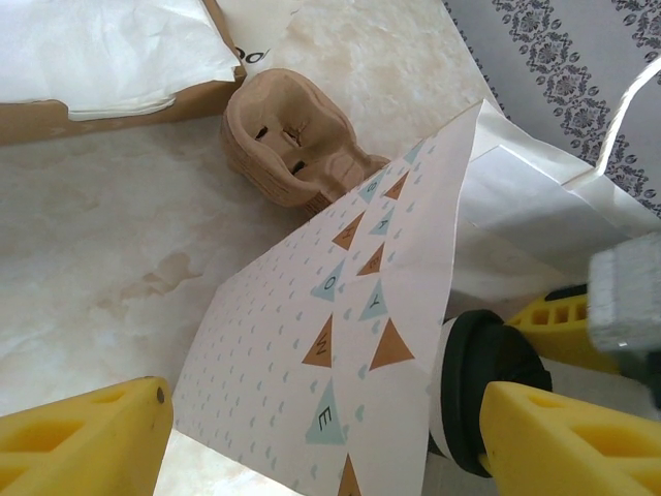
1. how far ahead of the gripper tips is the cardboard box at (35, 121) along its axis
approx. 8.5 inches
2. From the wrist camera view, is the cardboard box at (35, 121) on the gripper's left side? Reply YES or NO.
YES
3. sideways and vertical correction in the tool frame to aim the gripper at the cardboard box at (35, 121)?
left: 7.9 inches and up: 1.2 inches
